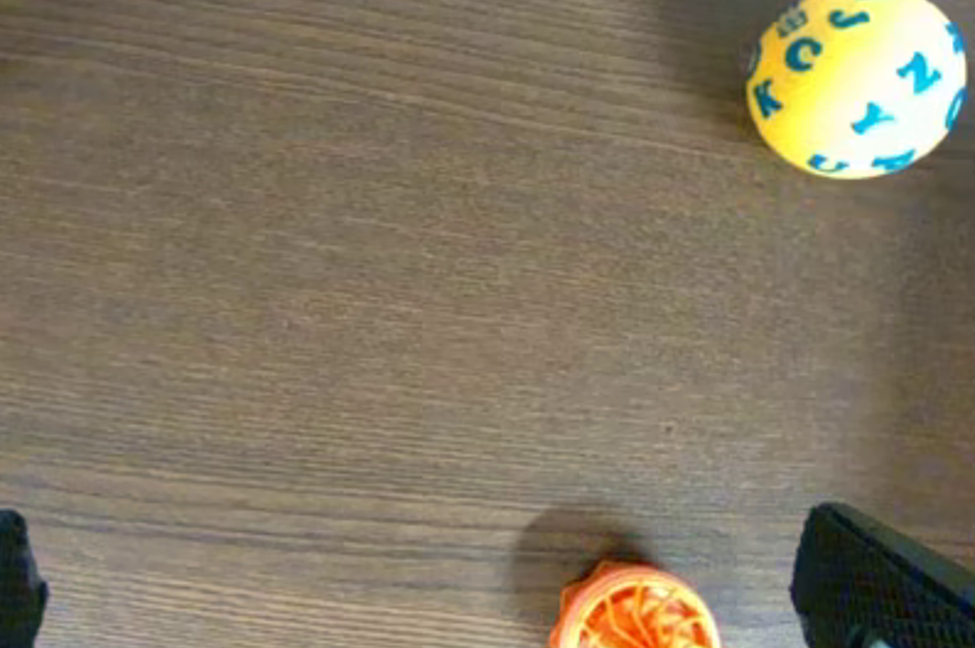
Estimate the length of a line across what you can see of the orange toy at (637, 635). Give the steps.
Physical span ≈ 5.3 cm
Edges: (551, 635), (718, 635)
Span in the image = 718 - 551 = 167 px
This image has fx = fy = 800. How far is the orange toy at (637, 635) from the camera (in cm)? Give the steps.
Distance = focal length * physical span / span in the image = 800 * 5.3 / 167 = 25.4 cm
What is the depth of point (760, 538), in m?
0.283
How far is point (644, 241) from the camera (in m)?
0.298
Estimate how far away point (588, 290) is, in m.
0.294
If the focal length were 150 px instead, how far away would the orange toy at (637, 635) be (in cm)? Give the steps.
Distance = focal length * physical span / span in the image = 150 * 5.3 / 167 = 4.8 cm
